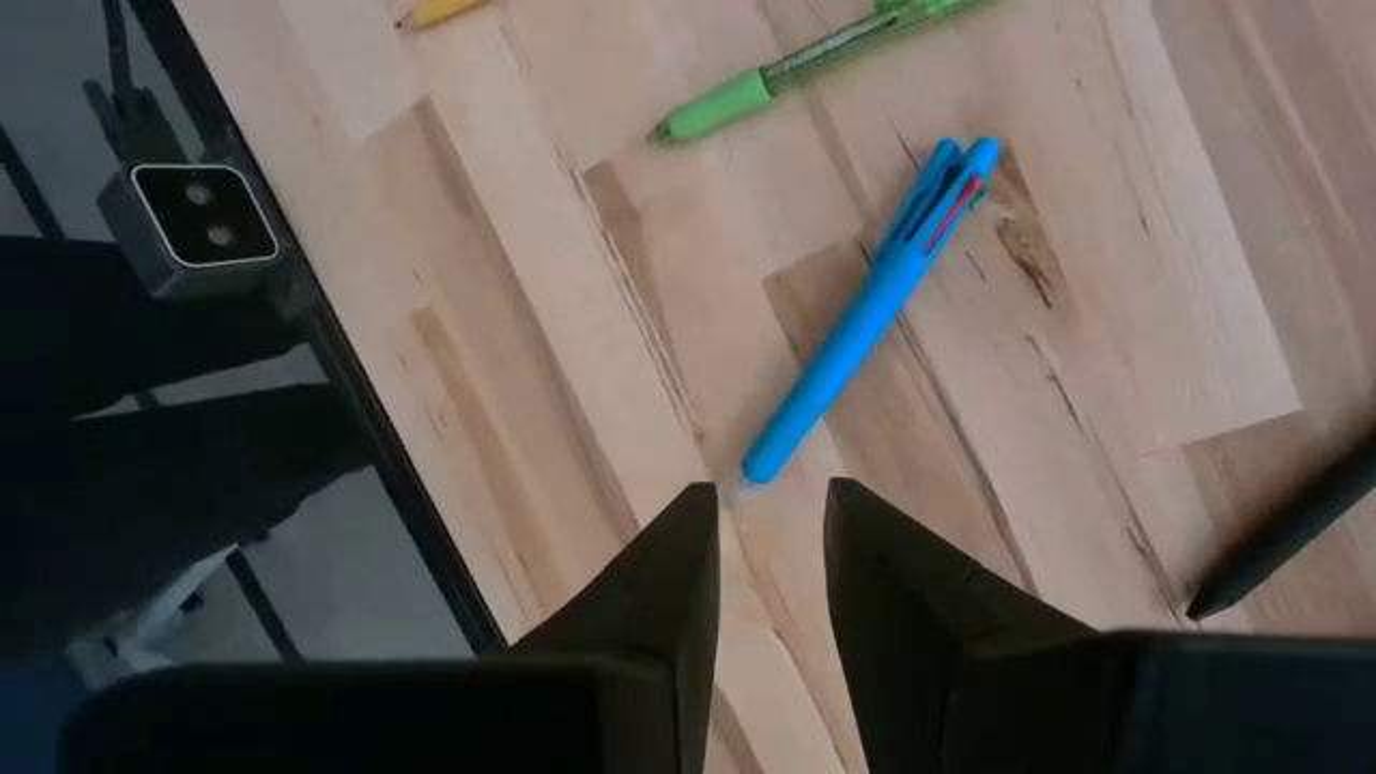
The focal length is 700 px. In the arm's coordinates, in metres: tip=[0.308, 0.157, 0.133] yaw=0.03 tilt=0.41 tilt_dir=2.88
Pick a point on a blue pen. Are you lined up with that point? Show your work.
Blue pen: pixel (953, 179)
Going straight down, the gripper lands at: (892, 351)
Error right in the image ≈ 0.015 m
Error up in the image ≈ 0.056 m
Image right, in the arm's axes = (cos(yaw), sin(yaw)) = (cos(0.03), sin(0.03)) = (1.000, 0.030)
Image up, in the arm's axes = (-sin(yaw), cos(yaw)) = (-0.030, 1.000)
Move = error right × image right + error up × image up = 0.015 × (1.000, 0.030) + 0.056 × (-0.030, 1.000) = (0.013, 0.056) m
New position = tip + move = (0.308, 0.157) + (0.013, 0.056) = (0.321, 0.213) m
Length of the move = √(0.013² + 0.056²) = 0.057 m
Lined up (within 0.02 m)? 0.057 ≥ 0.02, so no
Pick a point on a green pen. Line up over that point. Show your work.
Green pen: pixel (747, 93)
Going straight down, the gripper lands at: (892, 351)
Error right in the image ≈ -0.050 m
Error up in the image ≈ 0.083 m
Image right, in the arm's axes = (cos(yaw), sin(yaw)) = (cos(0.03), sin(0.03)) = (1.000, 0.030)
Image up, in the arm's axes = (-sin(yaw), cos(yaw)) = (-0.030, 1.000)
Move = error right × image right + error up × image up = -0.050 × (1.000, 0.030) + 0.083 × (-0.030, 1.000) = (-0.052, 0.082) m
New position = tip + move = (0.308, 0.157) + (-0.052, 0.082) = (0.256, 0.239) m
Length of the move = √((-0.052)² + 0.082²) = 0.097 m
Already lined up (within 0.02 m)? 0.097 ≥ 0.02, so no
